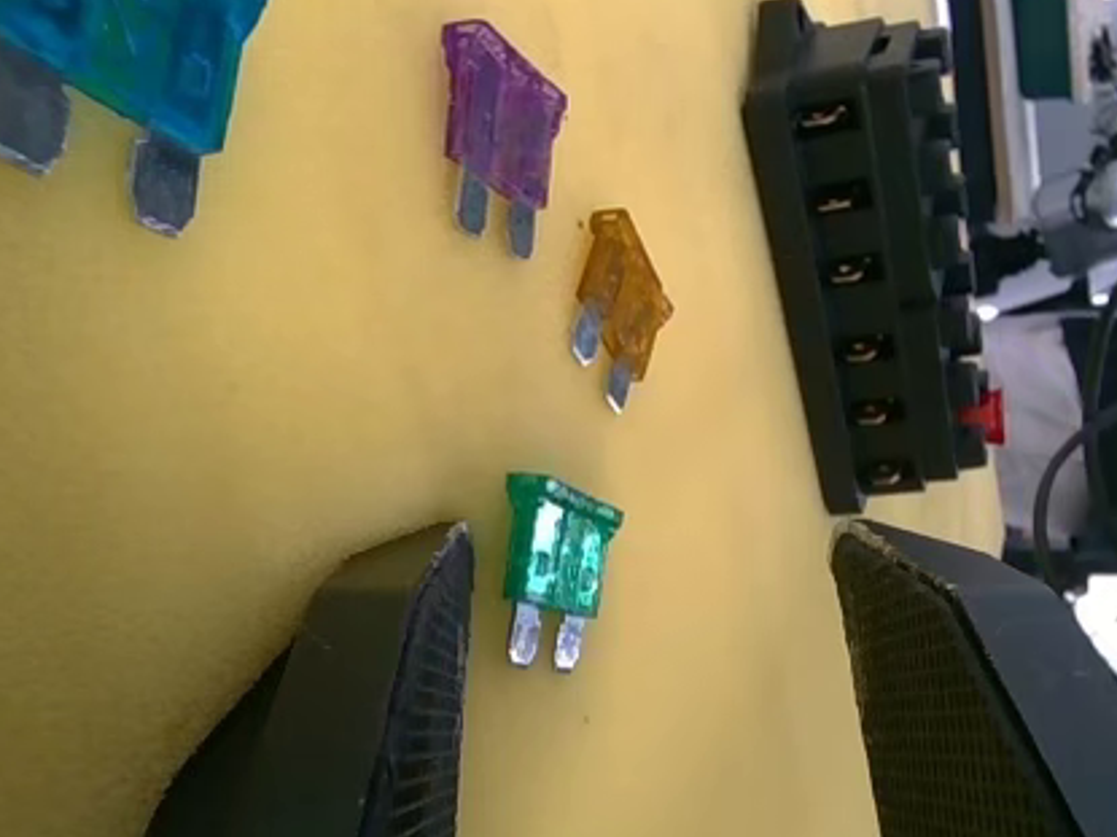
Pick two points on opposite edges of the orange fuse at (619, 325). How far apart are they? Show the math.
Actual size ~ 2.2 cm
Edge pixels: (608, 397), (636, 230)
Size in pixels = sqrt((636 - 608)**2 + (397 - 230)**2) = 169 px
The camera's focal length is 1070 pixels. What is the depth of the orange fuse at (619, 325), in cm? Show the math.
Distance = focal length * actual size / size in pixels = 1070 * 2.2 / 169 = 13.9 cm
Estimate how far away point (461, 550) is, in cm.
9.4
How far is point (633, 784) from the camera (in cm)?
13.6
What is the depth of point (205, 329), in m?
0.078
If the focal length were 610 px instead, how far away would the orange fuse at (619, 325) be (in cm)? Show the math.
Distance = focal length * actual size / size in pixels = 610 * 2.2 / 169 = 7.9 cm
